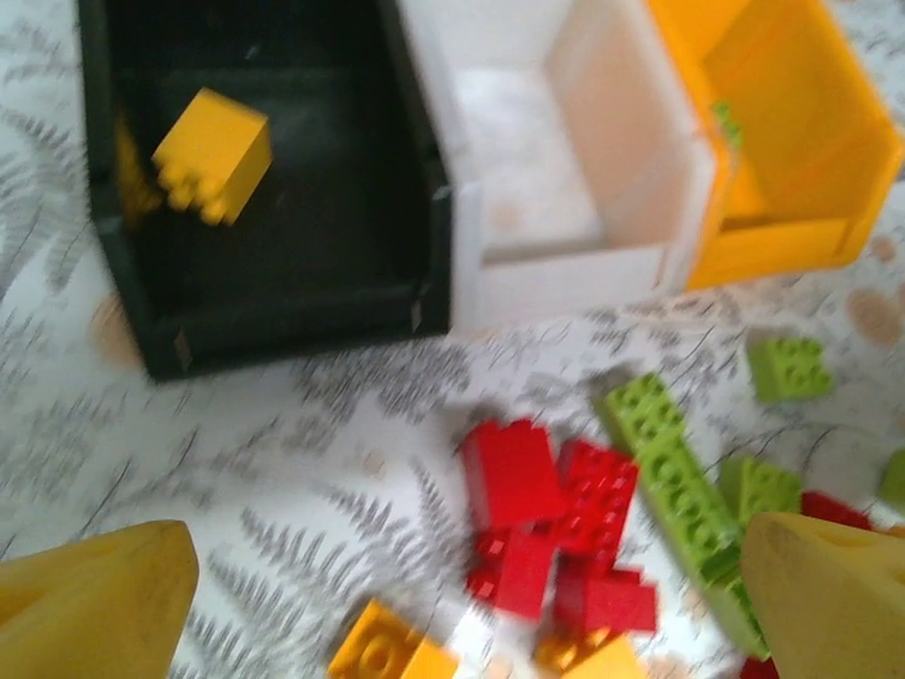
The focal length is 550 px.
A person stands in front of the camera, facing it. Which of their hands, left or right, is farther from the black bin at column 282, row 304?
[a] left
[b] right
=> a
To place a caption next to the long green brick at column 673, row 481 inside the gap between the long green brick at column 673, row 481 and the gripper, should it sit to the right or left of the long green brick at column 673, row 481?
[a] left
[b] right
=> a
